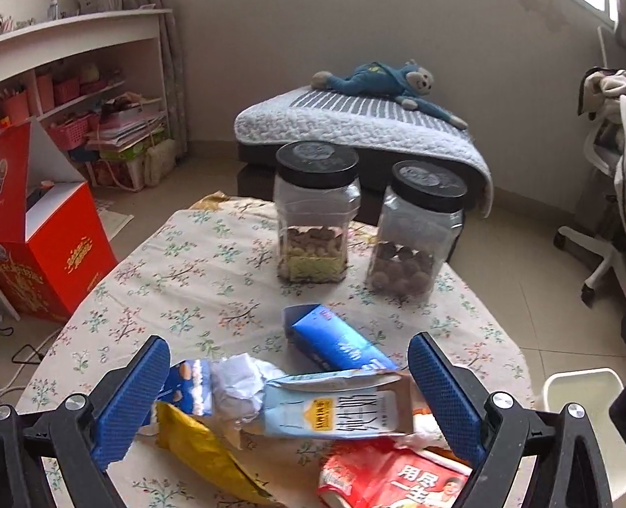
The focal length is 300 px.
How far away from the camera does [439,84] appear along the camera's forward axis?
0.946m

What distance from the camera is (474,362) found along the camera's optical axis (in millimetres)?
316

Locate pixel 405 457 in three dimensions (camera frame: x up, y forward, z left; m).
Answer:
(-0.172, 0.207, -0.082)

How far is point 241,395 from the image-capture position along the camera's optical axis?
21.5 cm

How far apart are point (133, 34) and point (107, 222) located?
73.2 centimetres

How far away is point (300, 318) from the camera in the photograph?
0.296m

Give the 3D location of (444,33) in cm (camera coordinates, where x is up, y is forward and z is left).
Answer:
(80.0, 81.0, -50.1)

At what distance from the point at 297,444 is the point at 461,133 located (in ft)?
2.324

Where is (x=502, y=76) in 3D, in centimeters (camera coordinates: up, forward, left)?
(67.6, 84.6, -74.7)

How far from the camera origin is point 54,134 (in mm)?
815

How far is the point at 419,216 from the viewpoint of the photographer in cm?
31.4

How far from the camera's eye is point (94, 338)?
0.980 feet

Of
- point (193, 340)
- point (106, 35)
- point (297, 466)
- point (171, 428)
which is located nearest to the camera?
point (171, 428)

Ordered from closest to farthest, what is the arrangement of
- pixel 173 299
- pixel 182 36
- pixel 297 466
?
pixel 297 466
pixel 173 299
pixel 182 36

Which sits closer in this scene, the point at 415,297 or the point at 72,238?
the point at 415,297

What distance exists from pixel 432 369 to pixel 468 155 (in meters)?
0.574

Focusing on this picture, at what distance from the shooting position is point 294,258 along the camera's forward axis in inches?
14.98

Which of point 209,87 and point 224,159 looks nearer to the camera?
point 209,87

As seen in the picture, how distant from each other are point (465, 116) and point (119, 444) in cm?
129.2

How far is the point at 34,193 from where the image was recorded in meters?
0.539

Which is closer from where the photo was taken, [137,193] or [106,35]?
[106,35]

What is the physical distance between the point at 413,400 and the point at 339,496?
91 mm

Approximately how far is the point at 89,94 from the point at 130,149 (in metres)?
0.333
